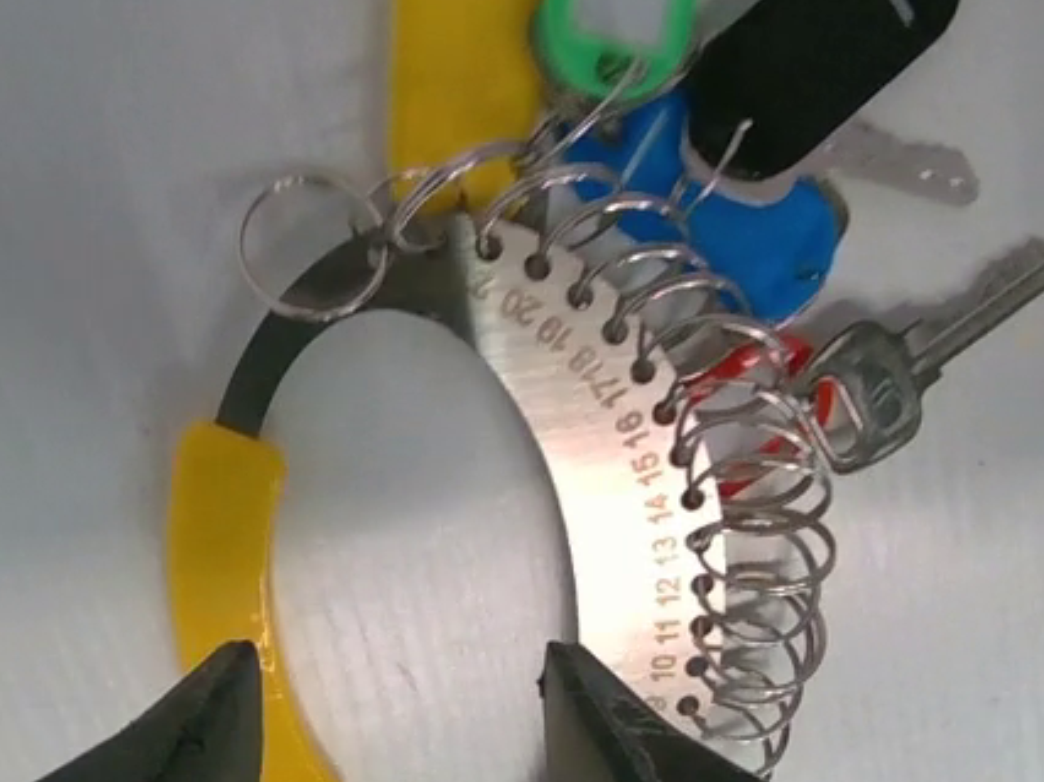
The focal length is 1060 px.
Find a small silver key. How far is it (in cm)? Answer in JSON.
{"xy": [878, 364], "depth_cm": 17.7}
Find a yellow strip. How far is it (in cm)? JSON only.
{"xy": [439, 6], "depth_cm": 14.9}
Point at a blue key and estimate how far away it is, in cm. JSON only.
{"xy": [763, 241], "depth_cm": 16.5}
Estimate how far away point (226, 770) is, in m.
0.116
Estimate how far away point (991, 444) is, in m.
0.187
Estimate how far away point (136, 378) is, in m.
0.167
